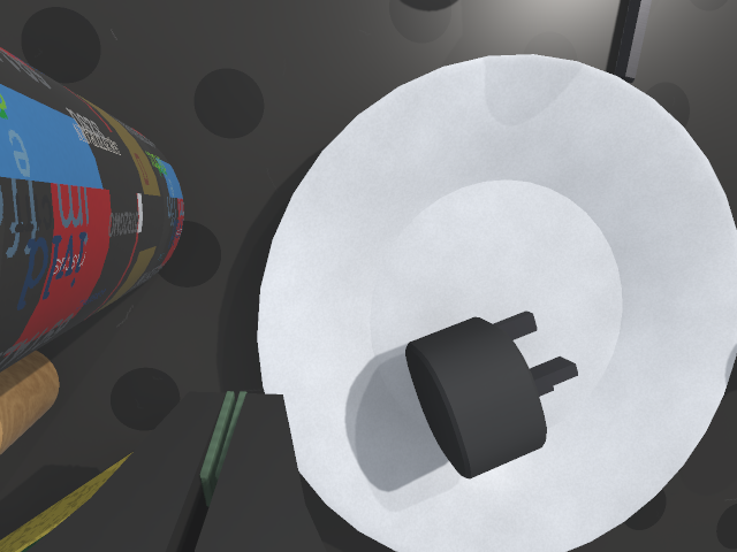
The distance from the camera to the plate at (494, 242) comes out to 18.1 centimetres.
Between point (661, 211) and the plug at (484, 391), the one that comes first in depth is the plug at (484, 391).
The 3D distance between the plug at (484, 391) and the plate at (494, 242) comes to 6.0 centimetres.
Relative to the camera, point (439, 27) sits at a depth of 17.2 centimetres.
In this image, the depth of point (77, 54) is roughly 15.3 centimetres.
From the lens, point (401, 460) is about 17.8 centimetres away.
The range from the camera to point (716, 58) is 19.3 centimetres.
Point (689, 305) appears at a camera distance of 18.9 centimetres.
